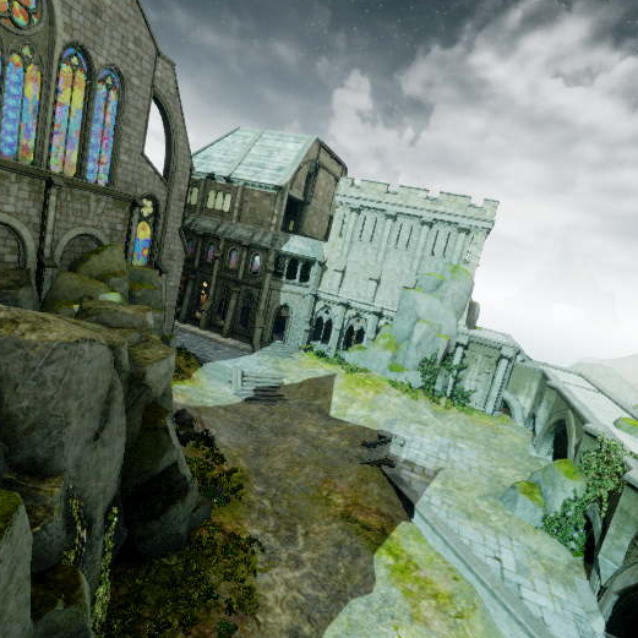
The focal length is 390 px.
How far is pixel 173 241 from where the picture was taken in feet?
102

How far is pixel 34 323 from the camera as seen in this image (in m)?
8.16

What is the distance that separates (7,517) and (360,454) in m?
19.5

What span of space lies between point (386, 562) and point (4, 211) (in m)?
24.0

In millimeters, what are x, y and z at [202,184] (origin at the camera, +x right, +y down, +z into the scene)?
(-11414, -13262, 38498)

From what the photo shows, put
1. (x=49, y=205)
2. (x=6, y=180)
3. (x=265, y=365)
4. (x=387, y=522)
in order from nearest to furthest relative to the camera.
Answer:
(x=387, y=522) → (x=6, y=180) → (x=49, y=205) → (x=265, y=365)

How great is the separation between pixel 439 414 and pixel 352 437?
927 cm

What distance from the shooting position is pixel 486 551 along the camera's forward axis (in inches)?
610

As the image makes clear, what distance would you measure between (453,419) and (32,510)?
2615cm

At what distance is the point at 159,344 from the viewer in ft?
44.4

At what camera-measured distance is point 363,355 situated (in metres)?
34.9

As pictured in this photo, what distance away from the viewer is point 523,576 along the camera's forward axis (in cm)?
1460

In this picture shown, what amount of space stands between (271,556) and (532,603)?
9.15 metres

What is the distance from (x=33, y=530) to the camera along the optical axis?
23.4ft

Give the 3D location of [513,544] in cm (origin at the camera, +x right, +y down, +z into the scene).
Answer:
(813, 939, 1635)

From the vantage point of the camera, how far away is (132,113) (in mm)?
24951

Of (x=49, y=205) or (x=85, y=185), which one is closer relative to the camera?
(x=49, y=205)

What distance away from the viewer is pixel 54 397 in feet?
25.9

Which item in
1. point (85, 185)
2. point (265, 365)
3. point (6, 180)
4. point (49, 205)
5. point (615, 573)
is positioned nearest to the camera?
point (615, 573)

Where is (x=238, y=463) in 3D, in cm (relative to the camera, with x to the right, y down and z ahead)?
(-405, 723, 1965)

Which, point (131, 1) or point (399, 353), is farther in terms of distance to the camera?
point (399, 353)

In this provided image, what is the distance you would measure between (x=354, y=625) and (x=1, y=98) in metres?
26.6

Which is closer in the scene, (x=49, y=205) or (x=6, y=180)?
(x=6, y=180)
